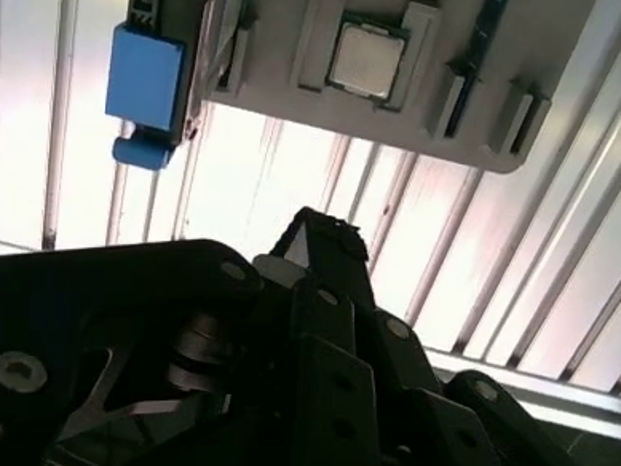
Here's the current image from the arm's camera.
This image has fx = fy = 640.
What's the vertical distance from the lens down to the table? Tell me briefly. The camera is at 35.4 cm.
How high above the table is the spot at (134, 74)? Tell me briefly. It's 16.1 cm up.
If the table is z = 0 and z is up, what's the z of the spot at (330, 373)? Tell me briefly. Its height is 28.0 cm.
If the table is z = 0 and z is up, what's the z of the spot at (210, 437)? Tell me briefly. Its height is 29.4 cm.
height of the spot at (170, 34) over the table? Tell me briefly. Its height is 15.7 cm.
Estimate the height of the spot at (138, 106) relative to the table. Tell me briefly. Its height is 16.1 cm.
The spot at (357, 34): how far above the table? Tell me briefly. Its height is 1.7 cm.
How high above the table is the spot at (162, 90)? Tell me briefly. Its height is 16.2 cm.
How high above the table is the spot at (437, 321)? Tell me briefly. Its height is 0.0 cm.
